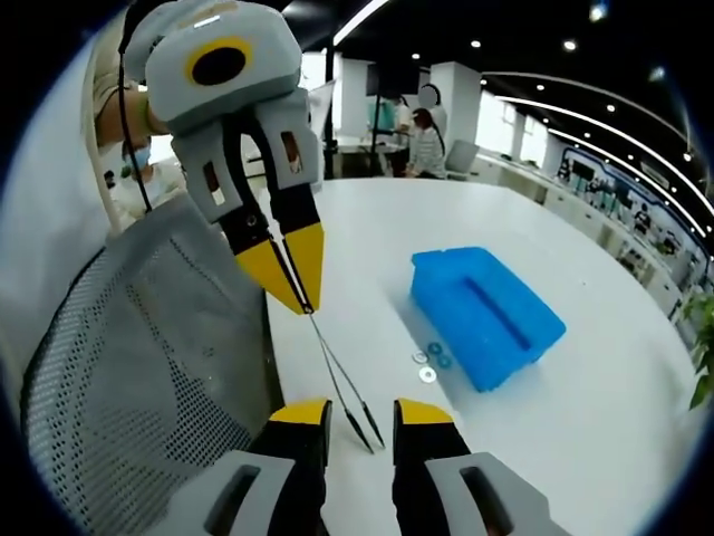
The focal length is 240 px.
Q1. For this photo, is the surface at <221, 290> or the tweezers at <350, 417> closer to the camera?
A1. tweezers at <350, 417>

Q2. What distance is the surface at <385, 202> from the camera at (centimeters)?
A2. 55.2

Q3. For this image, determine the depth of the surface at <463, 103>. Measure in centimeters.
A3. 275.6

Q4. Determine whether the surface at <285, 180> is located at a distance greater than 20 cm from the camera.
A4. no

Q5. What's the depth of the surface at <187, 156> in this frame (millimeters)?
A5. 86

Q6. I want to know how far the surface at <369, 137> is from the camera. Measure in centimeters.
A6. 200.6

